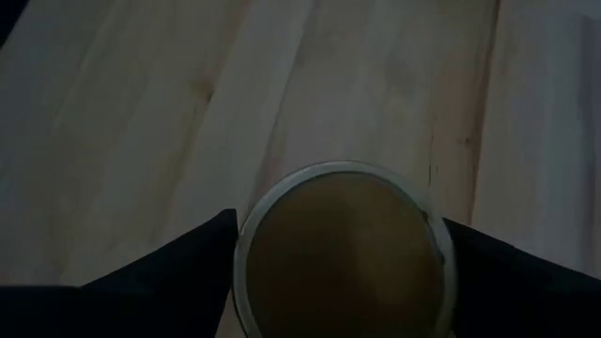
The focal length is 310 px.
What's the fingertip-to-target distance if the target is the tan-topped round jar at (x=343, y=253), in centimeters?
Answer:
2.8 cm
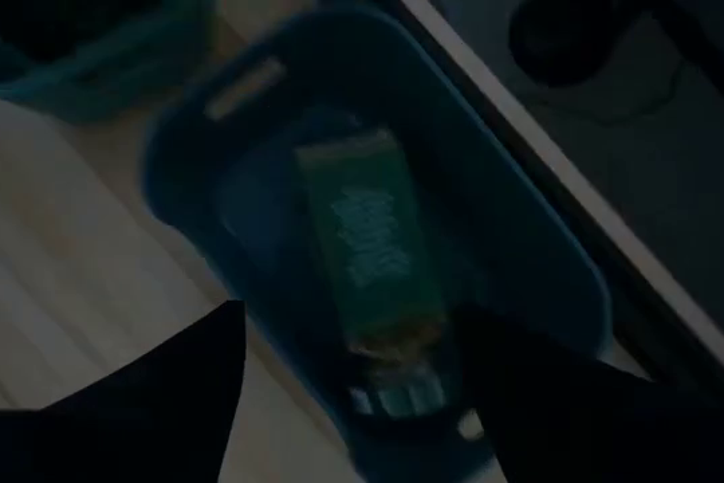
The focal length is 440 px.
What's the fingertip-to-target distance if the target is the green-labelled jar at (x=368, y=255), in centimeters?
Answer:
5.1 cm
